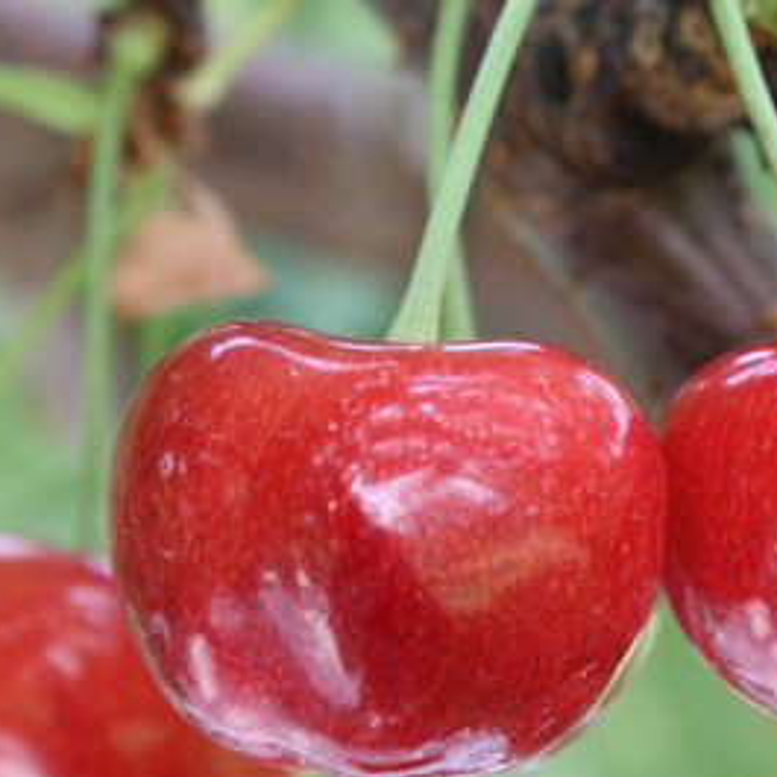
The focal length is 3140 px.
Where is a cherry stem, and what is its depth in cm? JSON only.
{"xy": [95, 256], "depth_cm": 17.8}
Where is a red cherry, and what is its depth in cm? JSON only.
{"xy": [388, 546], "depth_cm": 13.4}
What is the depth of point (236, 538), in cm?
13.5
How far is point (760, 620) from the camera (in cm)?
14.1
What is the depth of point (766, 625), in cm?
14.0
